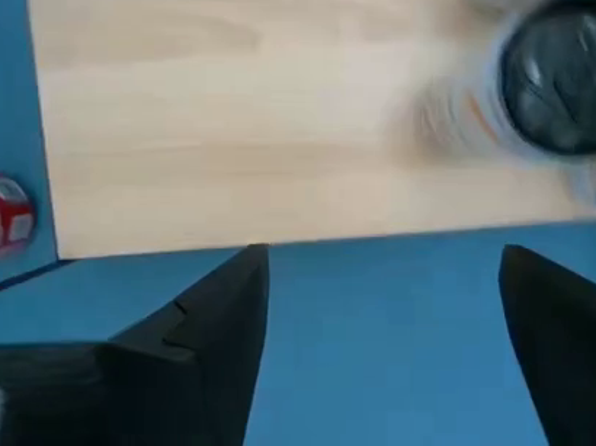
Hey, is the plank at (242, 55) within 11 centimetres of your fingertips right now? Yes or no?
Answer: no
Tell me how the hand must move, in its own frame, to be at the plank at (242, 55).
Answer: 7.7 centimetres left, then 2.9 centimetres up, then 21.1 centimetres forward
